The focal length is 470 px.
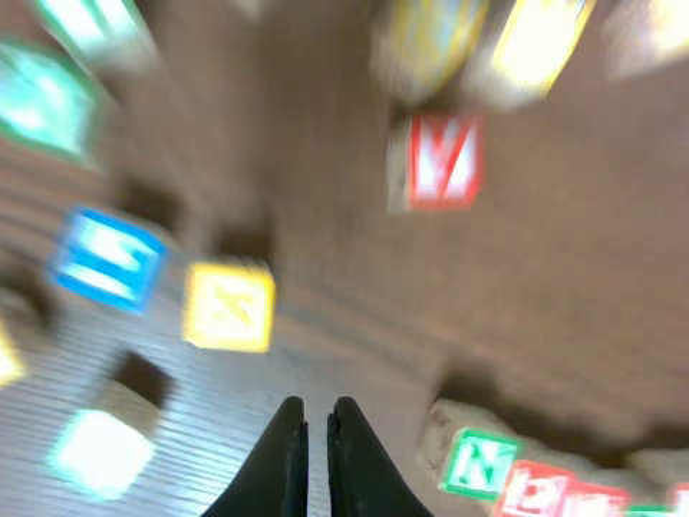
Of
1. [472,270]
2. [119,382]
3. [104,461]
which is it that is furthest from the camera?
[472,270]

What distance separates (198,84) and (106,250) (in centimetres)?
8.2

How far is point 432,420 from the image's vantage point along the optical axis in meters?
0.233

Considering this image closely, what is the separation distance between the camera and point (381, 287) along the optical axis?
0.731ft

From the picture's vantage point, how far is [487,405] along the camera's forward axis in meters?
0.241

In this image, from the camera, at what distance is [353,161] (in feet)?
0.704

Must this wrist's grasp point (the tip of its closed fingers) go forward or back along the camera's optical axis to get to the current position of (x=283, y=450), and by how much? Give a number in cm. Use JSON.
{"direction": "back", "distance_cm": 2.5}

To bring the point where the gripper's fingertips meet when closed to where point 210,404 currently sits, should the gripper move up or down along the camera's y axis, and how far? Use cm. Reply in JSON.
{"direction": "down", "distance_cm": 3.3}

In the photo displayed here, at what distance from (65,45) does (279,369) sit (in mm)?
157

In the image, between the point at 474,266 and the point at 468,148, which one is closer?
the point at 468,148

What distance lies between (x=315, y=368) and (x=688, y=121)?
8.96 inches

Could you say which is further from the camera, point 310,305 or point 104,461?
point 310,305

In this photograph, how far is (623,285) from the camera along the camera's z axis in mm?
250

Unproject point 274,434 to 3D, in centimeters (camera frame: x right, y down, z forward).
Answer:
(-1.1, 2.9, 7.5)

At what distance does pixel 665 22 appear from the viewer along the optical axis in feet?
0.688

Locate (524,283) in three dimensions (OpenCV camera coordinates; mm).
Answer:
(89, 13, 238)

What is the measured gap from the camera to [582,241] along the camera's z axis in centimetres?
24.3

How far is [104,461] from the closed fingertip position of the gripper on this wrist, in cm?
12.6

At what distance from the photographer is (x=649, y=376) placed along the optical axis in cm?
25.9

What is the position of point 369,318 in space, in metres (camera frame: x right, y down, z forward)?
(0.011, 0.028, 0.223)

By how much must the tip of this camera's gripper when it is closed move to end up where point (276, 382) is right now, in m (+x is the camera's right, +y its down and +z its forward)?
(-0.025, 0.024, 0.122)

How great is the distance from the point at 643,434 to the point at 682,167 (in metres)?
0.144

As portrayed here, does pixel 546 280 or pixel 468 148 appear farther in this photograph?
pixel 546 280

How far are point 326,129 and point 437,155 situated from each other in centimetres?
5.2

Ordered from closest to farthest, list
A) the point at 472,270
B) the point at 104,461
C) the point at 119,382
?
1. the point at 104,461
2. the point at 119,382
3. the point at 472,270

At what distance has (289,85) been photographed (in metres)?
0.205

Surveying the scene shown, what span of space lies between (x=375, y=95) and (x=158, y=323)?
0.142 metres
